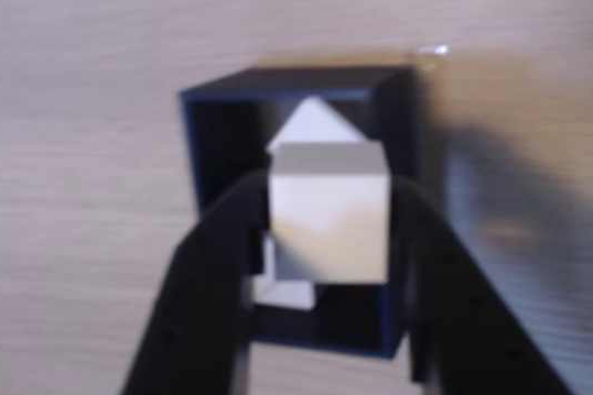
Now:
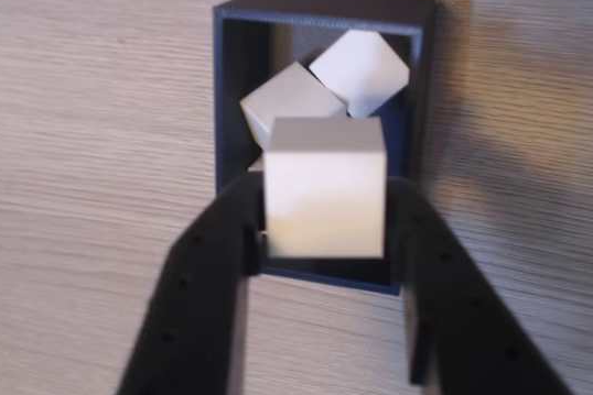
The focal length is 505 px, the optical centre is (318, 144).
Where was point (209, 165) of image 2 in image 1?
hidden
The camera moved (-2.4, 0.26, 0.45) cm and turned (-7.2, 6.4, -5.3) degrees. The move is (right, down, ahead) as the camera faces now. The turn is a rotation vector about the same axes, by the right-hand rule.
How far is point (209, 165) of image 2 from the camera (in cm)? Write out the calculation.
Match in image 1: hidden, so can't triangulate
Estimated depth ≈ 18.6 cm
